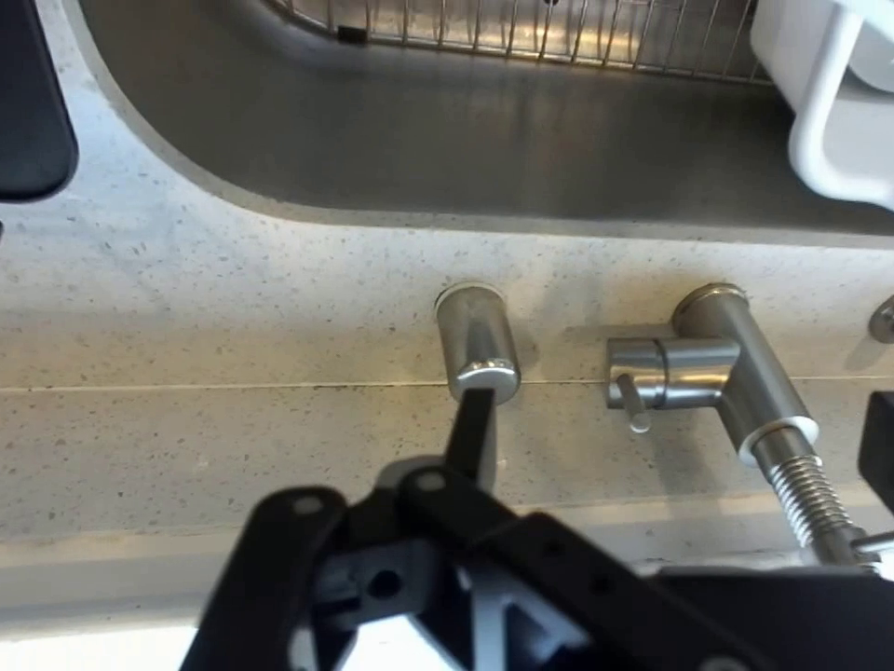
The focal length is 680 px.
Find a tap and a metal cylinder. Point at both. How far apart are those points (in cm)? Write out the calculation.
Tap: pixel (756, 376), depth: about 41.0 cm
Metal cylinder: pixel (477, 339), depth: about 39.6 cm
Offset in the image plane: about 16.8 cm
Depth offset = 41.0 - 39.6 = 1.4 cm
Distance = sqrt(offset in the image plane^2 + depth offset^2) = sqrt(16.8^2 + 1.4^2) = 16.9 cm
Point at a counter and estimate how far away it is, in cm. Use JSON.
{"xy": [227, 307], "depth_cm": 39.9}
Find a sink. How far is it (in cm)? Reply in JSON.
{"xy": [507, 141], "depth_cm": 47.4}
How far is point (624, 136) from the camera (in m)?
0.510
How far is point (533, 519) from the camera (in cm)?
9.8
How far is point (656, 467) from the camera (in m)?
0.458
